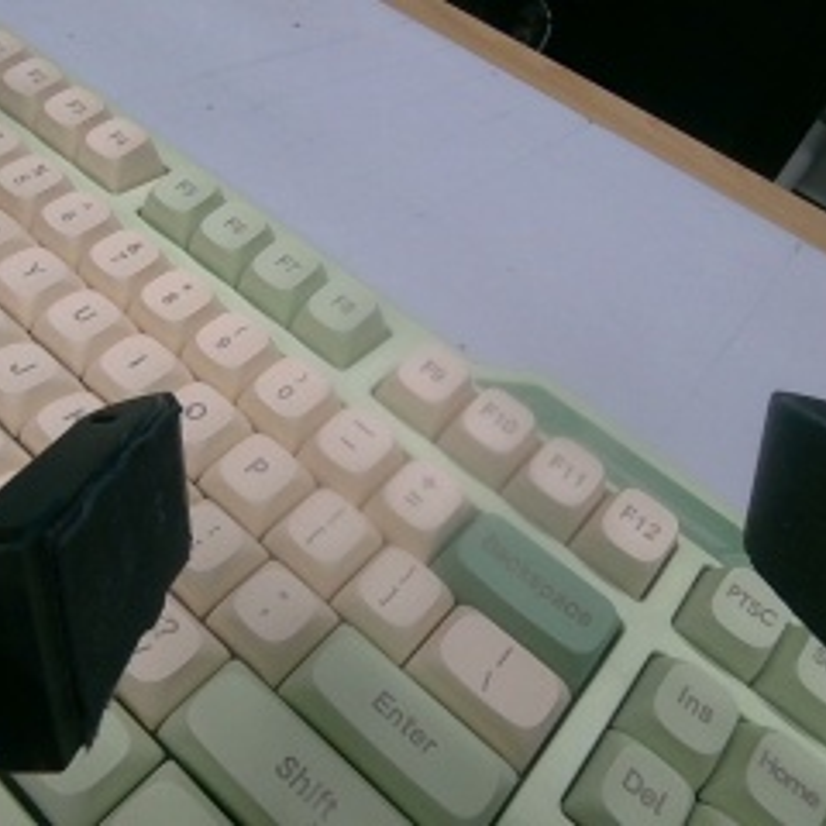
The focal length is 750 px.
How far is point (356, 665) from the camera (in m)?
0.131
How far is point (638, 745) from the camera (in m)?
0.132
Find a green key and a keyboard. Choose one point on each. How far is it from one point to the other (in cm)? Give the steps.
Green key: at (504, 576), depth ~ 14.7 cm
Keyboard: at (476, 638), depth ~ 13.9 cm
Gap in the image plane ~ 1.1 cm
Depth gap = 14.7 - 13.9 = 0.8 cm
Distance = sqrt(gap in the image plane**2 + depth gap**2) = sqrt(1.1**2 + 0.8**2) = 1.4 cm
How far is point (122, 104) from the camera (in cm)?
29.0
